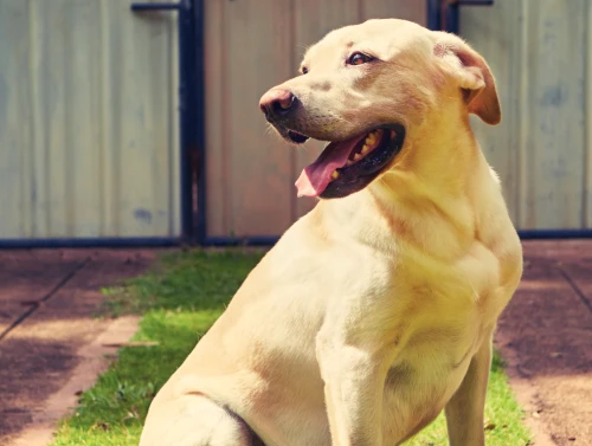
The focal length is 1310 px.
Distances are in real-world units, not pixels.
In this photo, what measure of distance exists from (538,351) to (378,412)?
285cm

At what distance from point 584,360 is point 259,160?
331cm

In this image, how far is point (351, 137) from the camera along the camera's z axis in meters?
3.12

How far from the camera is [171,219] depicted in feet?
28.0

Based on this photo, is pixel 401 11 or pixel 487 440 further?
pixel 401 11

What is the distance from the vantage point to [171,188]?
8.55 m

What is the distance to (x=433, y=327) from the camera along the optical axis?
3.26 meters

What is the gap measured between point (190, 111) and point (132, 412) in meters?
3.77

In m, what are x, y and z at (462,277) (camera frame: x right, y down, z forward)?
(0.41, 0.13, 3.21)

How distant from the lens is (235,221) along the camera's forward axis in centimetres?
858

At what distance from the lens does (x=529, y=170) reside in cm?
842

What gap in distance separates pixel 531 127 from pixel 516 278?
5122 mm

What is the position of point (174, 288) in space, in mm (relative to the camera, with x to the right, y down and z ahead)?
(-666, 358, 7265)

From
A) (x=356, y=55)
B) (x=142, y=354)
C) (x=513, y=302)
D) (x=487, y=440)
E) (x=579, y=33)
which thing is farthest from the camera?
(x=579, y=33)

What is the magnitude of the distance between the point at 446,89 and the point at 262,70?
17.3ft

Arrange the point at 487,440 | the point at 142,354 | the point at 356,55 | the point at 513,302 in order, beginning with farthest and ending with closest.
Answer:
the point at 513,302, the point at 142,354, the point at 487,440, the point at 356,55

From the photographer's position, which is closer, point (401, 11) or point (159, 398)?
point (159, 398)

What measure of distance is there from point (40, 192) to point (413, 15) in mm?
2659

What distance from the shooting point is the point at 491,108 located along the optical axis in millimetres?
3407

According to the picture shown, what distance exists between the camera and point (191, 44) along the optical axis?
27.6 feet

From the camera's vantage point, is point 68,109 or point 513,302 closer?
point 513,302

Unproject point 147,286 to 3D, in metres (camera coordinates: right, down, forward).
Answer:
(-0.82, 0.36, 7.34)

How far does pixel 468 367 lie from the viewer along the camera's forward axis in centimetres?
349
